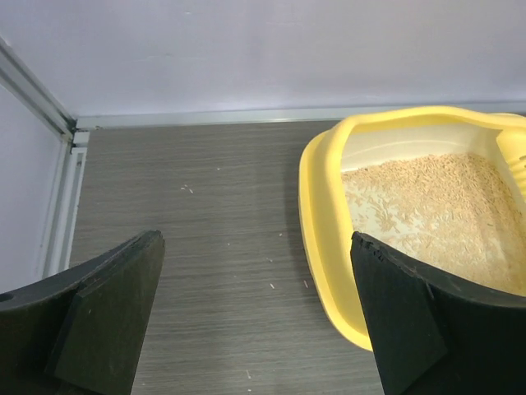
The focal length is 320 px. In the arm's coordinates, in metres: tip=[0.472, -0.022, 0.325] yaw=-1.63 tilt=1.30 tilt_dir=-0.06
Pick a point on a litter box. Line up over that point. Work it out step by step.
Litter box: at (364, 140)
Where the gripper would land: (256, 307)
Offset right in the picture: about 0.149 m
Offset up in the picture: about 0.216 m
Picture right, in the arm's axes = (cos(yaw), sin(yaw)) = (cos(-1.63), sin(-1.63)) = (-0.059, -0.998)
Picture up, in the arm's axes = (-sin(yaw), cos(yaw)) = (0.998, -0.059)
Move = offset right * picture right + offset up * picture up = 0.149 * (-0.059, -0.998) + 0.216 * (0.998, -0.059) = (0.207, -0.161) m
Goal = tip + move = (0.472, -0.022) + (0.207, -0.161) = (0.679, -0.183) m
Length of the move = sqrt(0.207^2 + (-0.161)^2) = 0.262 m
Lined up before moving (within 0.02 m)? 0.262 >= 0.02, so no
